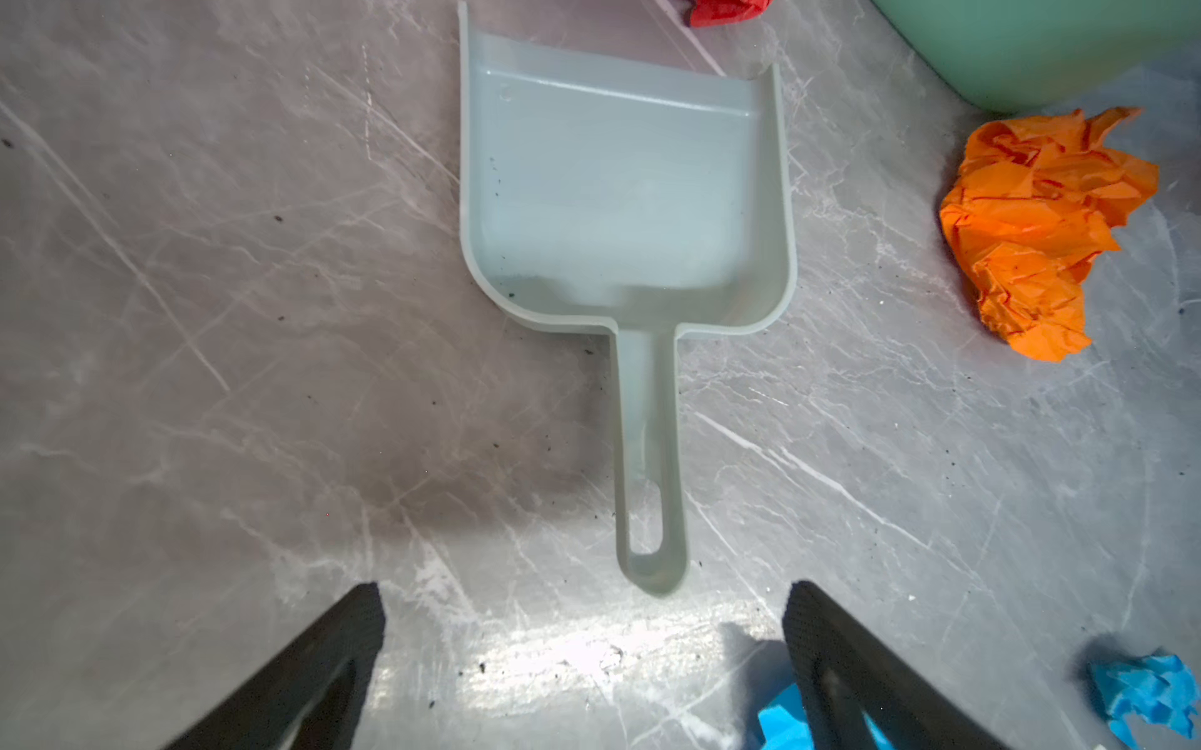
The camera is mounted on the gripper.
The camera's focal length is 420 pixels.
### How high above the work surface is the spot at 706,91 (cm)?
About 0.0 centimeters

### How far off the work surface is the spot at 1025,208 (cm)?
About 2.1 centimeters

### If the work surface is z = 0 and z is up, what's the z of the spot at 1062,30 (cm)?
About 4.2 centimeters

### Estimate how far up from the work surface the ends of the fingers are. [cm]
About 6.2 centimeters

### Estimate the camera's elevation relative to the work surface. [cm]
About 15.8 centimeters

